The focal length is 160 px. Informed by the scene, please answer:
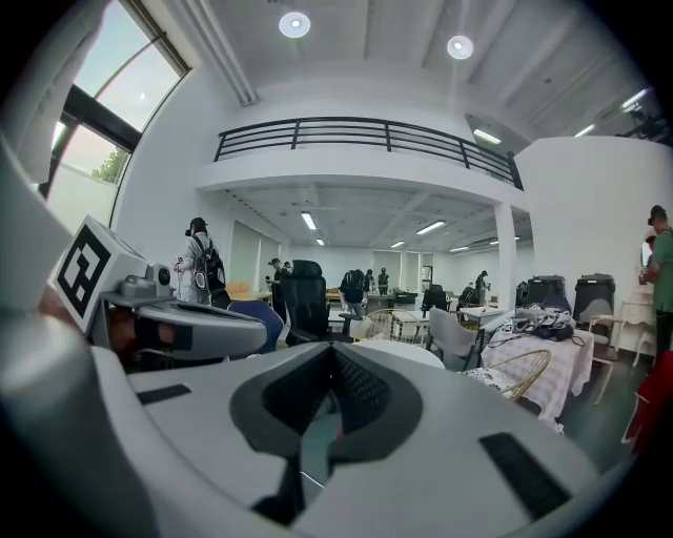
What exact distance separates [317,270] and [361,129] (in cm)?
243.4

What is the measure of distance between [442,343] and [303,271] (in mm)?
1382

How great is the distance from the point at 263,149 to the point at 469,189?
3362 millimetres

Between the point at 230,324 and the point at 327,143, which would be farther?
the point at 327,143

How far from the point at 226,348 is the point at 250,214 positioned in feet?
15.070

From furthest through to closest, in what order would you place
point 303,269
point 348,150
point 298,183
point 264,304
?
1. point 298,183
2. point 348,150
3. point 303,269
4. point 264,304

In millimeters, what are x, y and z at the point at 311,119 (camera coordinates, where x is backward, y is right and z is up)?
(-2091, -398, 2478)

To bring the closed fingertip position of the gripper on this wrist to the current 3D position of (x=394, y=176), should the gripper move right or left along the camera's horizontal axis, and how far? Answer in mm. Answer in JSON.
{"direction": "right", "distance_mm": 815}

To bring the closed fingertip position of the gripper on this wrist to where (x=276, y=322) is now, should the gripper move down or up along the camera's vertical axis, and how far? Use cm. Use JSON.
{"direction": "down", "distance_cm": 37.5}

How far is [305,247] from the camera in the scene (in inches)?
219.22

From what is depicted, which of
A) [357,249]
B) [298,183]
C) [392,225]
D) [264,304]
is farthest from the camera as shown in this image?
[357,249]

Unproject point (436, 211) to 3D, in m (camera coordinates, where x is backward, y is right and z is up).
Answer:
(-3.345, 2.447, 1.317)

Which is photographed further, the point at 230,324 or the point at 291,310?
the point at 291,310

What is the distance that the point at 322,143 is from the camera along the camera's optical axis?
2.139 m

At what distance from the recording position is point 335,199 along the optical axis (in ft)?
10.565

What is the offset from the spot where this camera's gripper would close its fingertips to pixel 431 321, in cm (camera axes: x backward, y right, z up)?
(-112.5, 85.2, -43.0)

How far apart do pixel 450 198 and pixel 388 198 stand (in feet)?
4.189

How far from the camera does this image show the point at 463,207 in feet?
9.519

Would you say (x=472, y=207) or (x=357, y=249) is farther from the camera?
(x=357, y=249)

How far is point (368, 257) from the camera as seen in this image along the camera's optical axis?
5.484 metres

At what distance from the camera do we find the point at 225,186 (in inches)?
83.35

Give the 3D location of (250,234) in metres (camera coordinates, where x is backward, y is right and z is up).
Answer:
(-4.257, -2.460, 0.913)

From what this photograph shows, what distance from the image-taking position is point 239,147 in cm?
215.9

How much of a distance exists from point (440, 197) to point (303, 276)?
10.039 feet

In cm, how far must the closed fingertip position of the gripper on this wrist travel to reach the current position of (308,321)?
133.5

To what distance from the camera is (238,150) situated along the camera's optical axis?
2149mm

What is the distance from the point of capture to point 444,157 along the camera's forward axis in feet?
6.928
